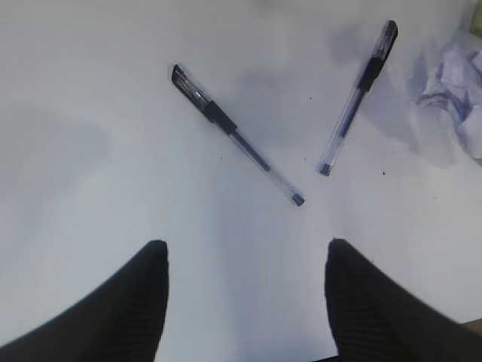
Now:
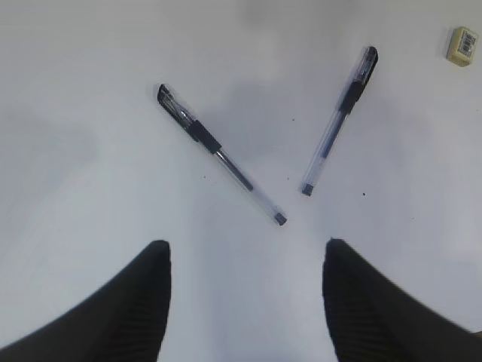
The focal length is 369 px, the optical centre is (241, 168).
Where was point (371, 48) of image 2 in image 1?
[391, 22]
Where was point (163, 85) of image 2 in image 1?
[177, 66]
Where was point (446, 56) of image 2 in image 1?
[470, 30]
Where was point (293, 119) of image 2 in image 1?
[310, 98]
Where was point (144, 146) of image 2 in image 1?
[160, 128]
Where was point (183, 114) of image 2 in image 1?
[198, 94]
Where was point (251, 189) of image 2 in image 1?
[268, 170]
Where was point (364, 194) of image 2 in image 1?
[383, 173]
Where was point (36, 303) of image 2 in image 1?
[59, 284]
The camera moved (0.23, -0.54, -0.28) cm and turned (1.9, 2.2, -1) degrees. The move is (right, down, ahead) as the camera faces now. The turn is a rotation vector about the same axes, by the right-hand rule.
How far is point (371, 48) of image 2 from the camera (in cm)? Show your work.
Match in image 1: (391, 22)
Lens distortion: small
Without the rotation = (391, 22) rotated by (-1.9, -2.2, 1) degrees = (375, 40)
Disparity in y = 40 - 48 = -8 px, too small to triangulate
Depth ≈ 34.1 cm
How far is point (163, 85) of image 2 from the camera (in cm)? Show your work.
Match in image 1: (177, 66)
Lens distortion: small
Without the rotation = (177, 66) rotated by (-1.9, -2.2, 1) degrees = (165, 77)
Disparity in y = 77 - 85 = -8 px, too small to triangulate
Depth ≈ 29.7 cm
